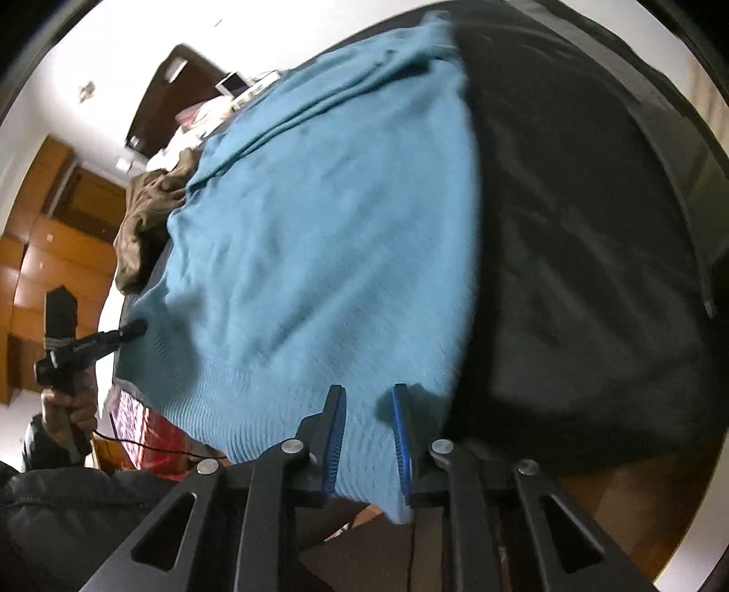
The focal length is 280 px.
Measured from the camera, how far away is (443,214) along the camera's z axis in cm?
14.6

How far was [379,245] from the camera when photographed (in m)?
0.160

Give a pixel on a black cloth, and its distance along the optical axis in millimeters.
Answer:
(592, 273), 100 millimeters

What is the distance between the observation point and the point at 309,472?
2.78 inches

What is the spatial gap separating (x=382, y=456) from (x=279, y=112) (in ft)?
1.302

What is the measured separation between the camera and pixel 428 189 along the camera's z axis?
15.4cm

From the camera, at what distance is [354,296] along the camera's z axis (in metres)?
0.156

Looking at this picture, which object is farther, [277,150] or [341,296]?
[277,150]

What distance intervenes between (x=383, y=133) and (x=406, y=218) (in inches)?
3.65

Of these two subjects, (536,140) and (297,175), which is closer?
(536,140)

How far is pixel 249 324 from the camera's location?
7.64 inches

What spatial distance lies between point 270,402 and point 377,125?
22.7 centimetres

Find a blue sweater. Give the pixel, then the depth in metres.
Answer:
(328, 237), 0.182 metres

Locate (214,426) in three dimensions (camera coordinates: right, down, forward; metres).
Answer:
(-0.115, 0.083, 0.177)

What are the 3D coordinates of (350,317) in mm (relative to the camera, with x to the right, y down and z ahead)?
(-9, 0, 154)

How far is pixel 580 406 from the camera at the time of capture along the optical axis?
0.300 feet

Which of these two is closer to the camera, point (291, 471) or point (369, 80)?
point (291, 471)

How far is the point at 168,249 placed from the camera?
418 millimetres

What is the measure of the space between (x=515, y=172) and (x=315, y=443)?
0.169m

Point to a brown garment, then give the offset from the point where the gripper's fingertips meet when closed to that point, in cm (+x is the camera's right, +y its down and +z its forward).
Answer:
[146,219], offset (-42.2, -22.3, 25.6)
